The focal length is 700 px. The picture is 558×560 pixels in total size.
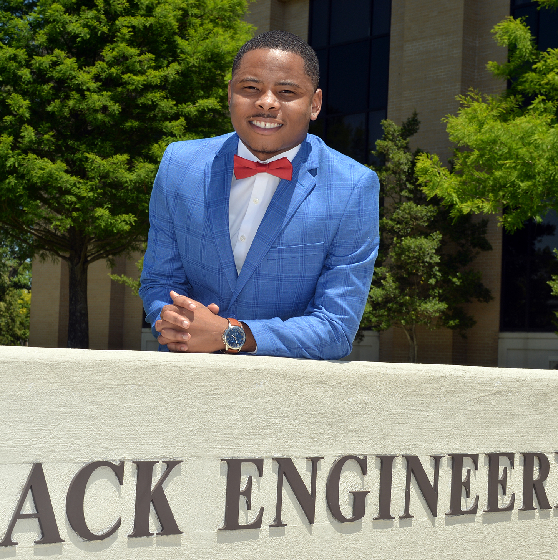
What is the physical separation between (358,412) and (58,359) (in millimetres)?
1134

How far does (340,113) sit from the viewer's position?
2370cm

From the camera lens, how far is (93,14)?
15.8 m

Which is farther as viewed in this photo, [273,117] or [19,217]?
[19,217]

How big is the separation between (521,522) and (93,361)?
1973 mm

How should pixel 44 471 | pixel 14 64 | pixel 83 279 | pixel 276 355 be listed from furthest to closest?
1. pixel 83 279
2. pixel 14 64
3. pixel 276 355
4. pixel 44 471

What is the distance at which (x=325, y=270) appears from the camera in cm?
281

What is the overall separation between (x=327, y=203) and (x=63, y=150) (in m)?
15.1

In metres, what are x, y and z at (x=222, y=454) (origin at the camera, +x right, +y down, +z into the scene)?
(-0.20, 0.61, 2.45)

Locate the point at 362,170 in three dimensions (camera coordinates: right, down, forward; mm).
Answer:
(345, -452, 2902)

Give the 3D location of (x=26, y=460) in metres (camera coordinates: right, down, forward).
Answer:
(-0.78, 0.56, 2.17)

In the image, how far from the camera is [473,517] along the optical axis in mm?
2910

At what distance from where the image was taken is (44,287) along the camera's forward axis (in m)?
32.3

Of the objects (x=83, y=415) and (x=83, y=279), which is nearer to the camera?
(x=83, y=415)

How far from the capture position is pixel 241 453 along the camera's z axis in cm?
248

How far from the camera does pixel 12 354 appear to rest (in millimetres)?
2156

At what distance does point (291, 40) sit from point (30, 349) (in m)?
1.52

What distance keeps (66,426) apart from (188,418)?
0.41 meters

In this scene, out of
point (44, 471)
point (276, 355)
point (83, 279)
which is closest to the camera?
point (44, 471)

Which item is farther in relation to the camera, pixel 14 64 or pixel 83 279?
pixel 83 279

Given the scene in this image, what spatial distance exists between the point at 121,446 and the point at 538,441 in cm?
184

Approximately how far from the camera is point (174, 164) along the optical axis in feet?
9.55

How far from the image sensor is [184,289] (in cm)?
293
